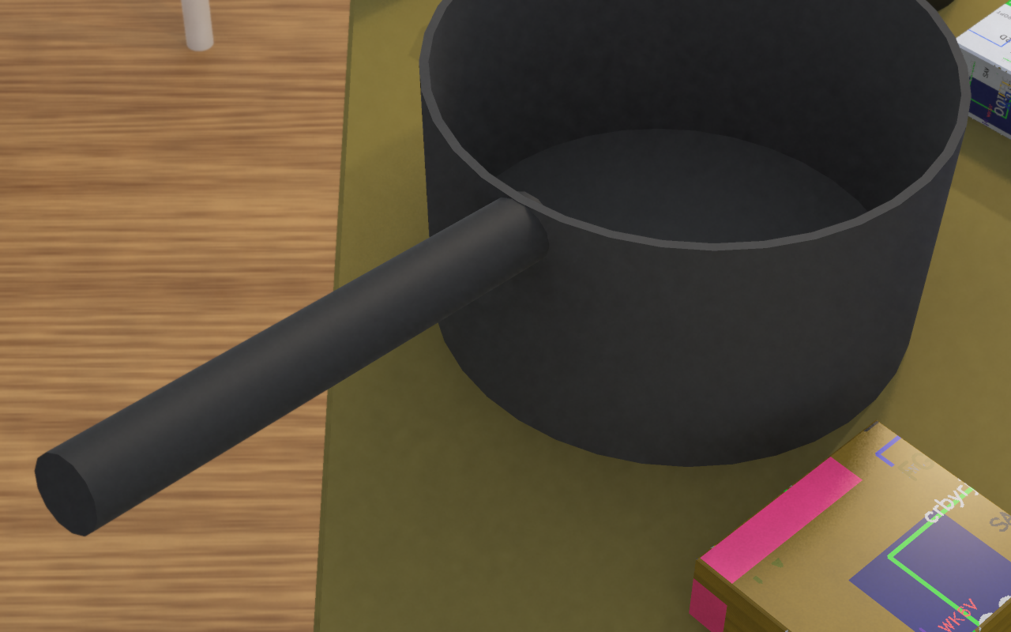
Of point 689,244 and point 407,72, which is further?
point 407,72

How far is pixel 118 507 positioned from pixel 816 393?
0.24 m

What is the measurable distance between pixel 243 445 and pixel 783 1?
3.493 ft

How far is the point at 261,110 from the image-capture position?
1.99 metres

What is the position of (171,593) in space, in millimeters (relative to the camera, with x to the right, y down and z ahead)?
(-265, 221, 1556)

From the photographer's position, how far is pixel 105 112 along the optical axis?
1983 millimetres

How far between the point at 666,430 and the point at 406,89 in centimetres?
20.9

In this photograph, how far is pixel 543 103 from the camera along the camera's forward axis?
27.64 inches

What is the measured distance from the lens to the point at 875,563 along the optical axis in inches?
21.82

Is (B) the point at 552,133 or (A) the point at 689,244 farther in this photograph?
(B) the point at 552,133

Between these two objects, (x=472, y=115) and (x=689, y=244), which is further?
(x=472, y=115)

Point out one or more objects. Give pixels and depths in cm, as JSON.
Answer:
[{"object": "pot", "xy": [599, 300], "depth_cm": 56.9}]

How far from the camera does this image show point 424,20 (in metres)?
0.78

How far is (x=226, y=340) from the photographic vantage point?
175.6 centimetres

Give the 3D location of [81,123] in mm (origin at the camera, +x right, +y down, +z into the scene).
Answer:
(-427, -194, 1971)

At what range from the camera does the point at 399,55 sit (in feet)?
2.50

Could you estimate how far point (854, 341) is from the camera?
1.956 ft

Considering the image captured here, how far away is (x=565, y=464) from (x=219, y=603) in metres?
0.98
